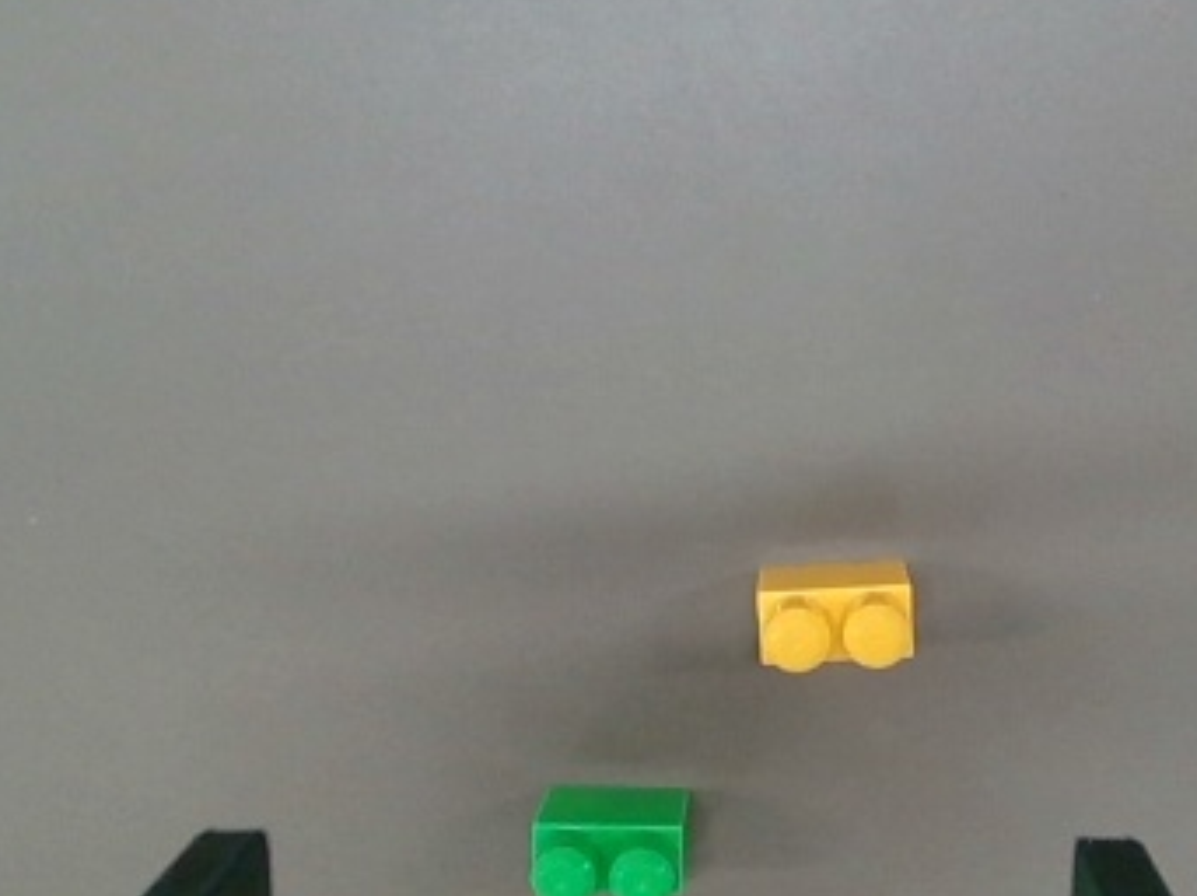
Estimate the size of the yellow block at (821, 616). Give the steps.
Physical span ≈ 6.1 cm
Edge pixels: (761, 619), (911, 612)
Apparent span = √((911 - 761)² + (619 - 612)²) = 150 px
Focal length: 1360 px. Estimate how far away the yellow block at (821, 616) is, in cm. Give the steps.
Distance = focal length × physical span / apparent span = 1360 × 6.1 / 150 = 55.3 cm
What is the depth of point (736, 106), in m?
0.555
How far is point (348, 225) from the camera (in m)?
0.564
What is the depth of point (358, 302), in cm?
56.8
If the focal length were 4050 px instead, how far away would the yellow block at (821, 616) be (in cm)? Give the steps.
Distance = focal length × physical span / apparent span = 4050 × 6.1 / 150 = 164.7 cm
